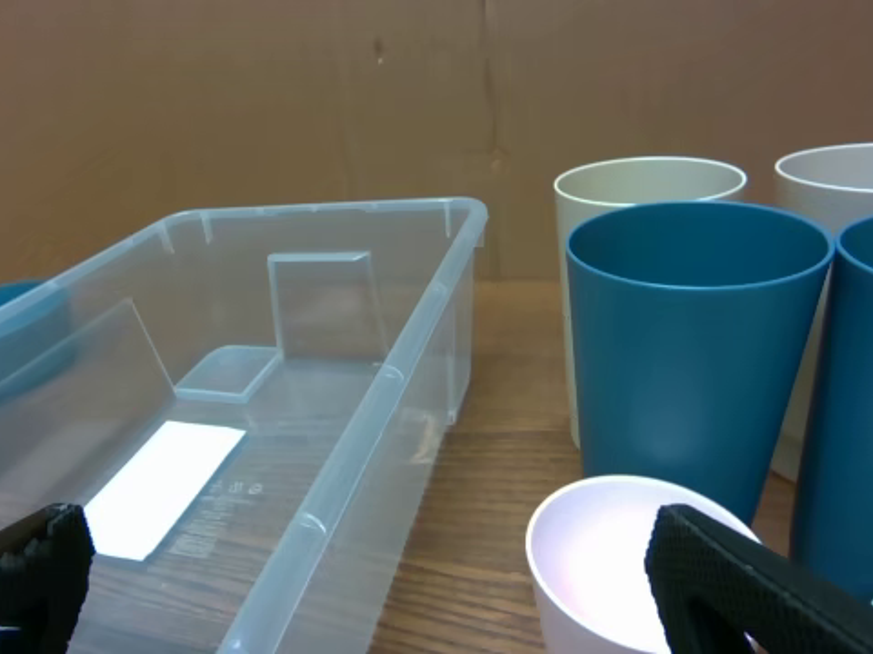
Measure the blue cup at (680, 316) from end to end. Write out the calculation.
Actual size ≈ 12.2 cm
Edges: (635, 473), (713, 203)
Apparent size = √((713 − 635)² + (473 − 203)²) = 281 px
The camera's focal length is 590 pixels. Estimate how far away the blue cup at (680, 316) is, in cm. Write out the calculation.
Distance = focal length × actual size / apparent size = 590 × 12.2 / 281 = 25.6 cm
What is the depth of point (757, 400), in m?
0.207
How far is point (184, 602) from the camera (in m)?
0.308
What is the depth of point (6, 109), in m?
0.710
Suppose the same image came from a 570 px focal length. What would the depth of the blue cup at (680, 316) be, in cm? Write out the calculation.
Distance = focal length × actual size / apparent size = 570 × 12.2 / 281 = 24.7 cm
